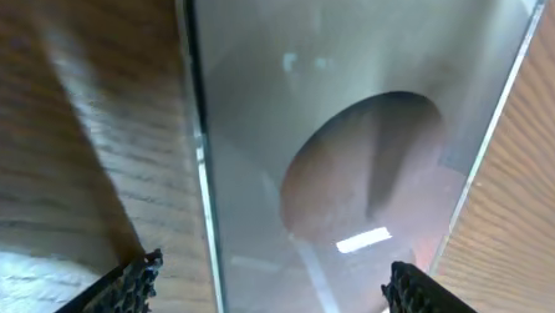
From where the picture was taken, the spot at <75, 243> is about 8.5 centimetres away.
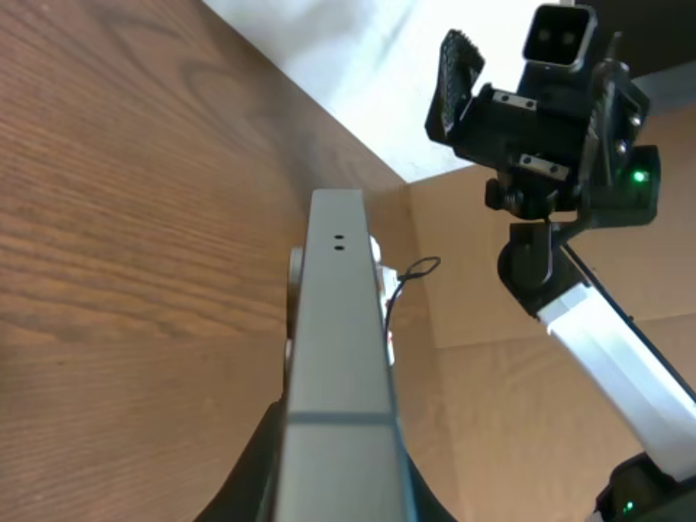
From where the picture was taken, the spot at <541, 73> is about 35.3 centimetres away.
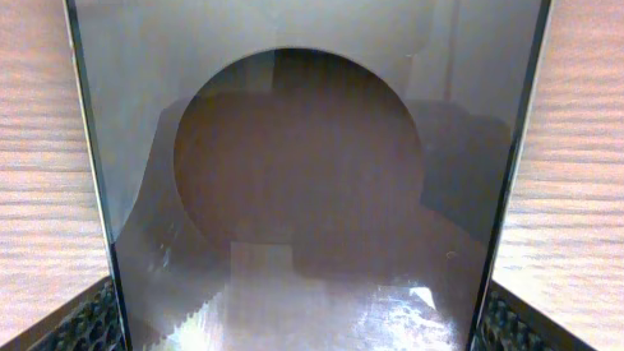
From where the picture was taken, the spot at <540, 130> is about 10.2 centimetres away.
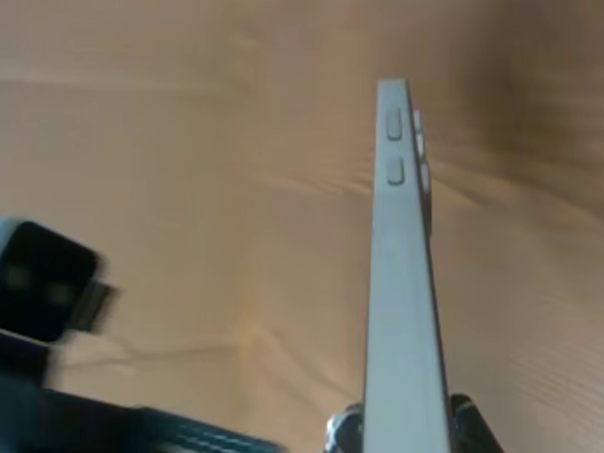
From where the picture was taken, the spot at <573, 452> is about 24.8 centimetres away.
